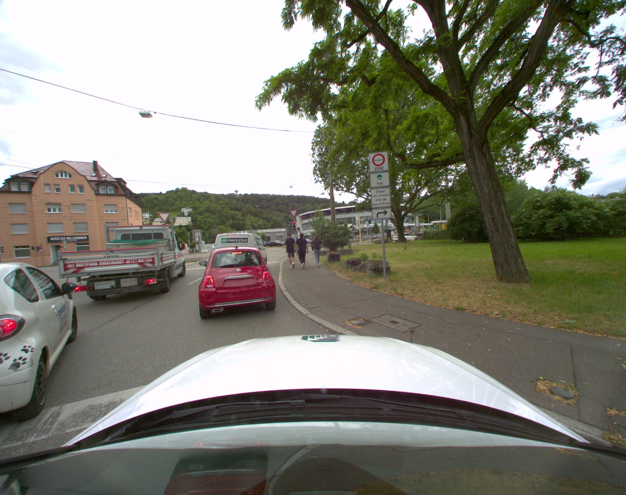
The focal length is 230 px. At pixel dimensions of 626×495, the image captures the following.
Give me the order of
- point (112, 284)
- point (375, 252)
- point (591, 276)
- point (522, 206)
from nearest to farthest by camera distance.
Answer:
point (591, 276) < point (112, 284) < point (375, 252) < point (522, 206)

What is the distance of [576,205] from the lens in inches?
637

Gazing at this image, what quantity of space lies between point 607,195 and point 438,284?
74.7 feet

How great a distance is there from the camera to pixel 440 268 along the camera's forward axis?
8088 millimetres

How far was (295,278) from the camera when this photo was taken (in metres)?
9.12

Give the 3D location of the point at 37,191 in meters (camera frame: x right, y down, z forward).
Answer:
(-44.81, -8.60, 37.50)

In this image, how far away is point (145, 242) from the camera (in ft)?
27.0

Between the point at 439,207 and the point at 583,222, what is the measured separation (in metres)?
10.8

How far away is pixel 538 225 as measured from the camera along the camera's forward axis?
17.5 m

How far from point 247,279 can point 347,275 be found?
15.6ft

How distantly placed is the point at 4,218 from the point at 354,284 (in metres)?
57.3

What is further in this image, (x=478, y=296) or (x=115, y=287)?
(x=115, y=287)

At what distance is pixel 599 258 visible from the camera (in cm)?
806

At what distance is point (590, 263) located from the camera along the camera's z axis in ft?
24.3

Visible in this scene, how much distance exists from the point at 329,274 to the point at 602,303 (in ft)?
23.0

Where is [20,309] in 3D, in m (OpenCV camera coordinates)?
(-2.68, 0.57, 2.12)

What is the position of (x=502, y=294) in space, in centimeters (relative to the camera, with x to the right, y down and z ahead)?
(393, 102, 498)

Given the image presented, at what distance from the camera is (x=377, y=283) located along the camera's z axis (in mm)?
6898

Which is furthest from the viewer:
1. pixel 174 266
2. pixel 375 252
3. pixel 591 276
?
pixel 375 252

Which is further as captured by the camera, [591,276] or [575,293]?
[591,276]

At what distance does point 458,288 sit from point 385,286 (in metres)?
1.79

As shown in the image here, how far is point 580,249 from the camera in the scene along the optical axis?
402 inches
